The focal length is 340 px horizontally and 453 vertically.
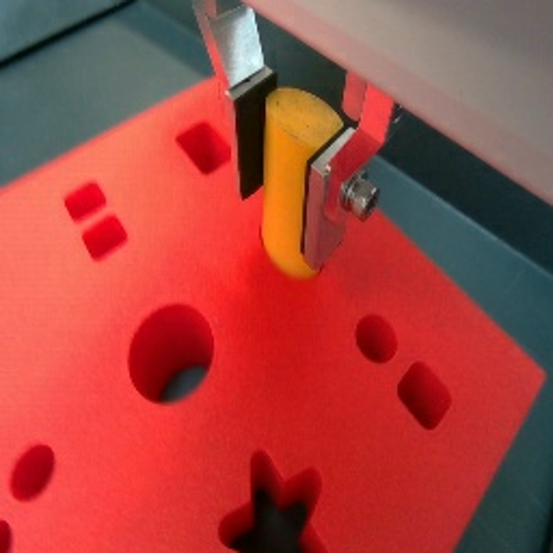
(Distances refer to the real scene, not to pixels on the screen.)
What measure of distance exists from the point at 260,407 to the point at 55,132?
0.268m

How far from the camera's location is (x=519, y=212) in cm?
22.5

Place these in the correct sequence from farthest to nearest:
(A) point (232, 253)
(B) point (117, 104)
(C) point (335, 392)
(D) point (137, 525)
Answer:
(B) point (117, 104), (A) point (232, 253), (C) point (335, 392), (D) point (137, 525)

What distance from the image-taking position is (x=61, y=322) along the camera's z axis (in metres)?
0.146

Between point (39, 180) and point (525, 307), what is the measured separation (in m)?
0.299

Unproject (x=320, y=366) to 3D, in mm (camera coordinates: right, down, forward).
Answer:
(21, 28, 140)

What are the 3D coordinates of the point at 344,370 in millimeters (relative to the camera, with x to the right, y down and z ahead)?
(31, 29, 140)

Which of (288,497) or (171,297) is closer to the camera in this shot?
(288,497)

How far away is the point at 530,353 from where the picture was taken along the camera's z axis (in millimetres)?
200

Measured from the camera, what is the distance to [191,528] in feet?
0.370

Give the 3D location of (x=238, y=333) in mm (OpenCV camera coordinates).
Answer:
(-14, 19, 146)

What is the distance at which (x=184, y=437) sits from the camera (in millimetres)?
126

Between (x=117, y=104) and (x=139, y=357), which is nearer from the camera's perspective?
(x=139, y=357)

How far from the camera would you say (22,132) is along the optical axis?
28.3cm

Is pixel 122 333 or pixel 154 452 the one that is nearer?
pixel 154 452

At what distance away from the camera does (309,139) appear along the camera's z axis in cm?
12.1

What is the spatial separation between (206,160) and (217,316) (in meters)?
0.108

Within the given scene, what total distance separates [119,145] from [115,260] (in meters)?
0.067

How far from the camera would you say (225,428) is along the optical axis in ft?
0.420

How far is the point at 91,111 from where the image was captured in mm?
298

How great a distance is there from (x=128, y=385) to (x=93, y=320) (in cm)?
3.0

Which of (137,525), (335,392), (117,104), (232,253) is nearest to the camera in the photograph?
(137,525)

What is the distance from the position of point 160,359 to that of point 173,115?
0.387 ft
